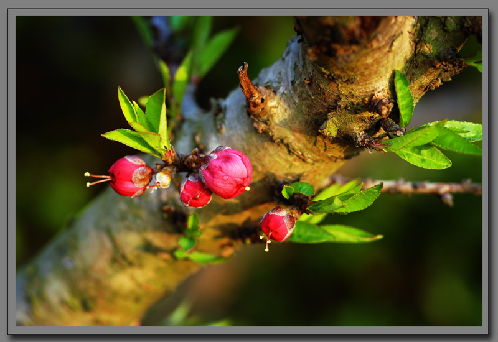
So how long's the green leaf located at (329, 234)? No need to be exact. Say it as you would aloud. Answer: Thirty-four millimetres
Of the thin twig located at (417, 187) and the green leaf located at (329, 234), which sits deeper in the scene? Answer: The thin twig
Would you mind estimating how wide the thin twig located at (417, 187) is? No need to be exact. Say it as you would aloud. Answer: Five millimetres
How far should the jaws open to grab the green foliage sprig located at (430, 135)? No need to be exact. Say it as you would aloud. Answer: Twenty-nine millimetres
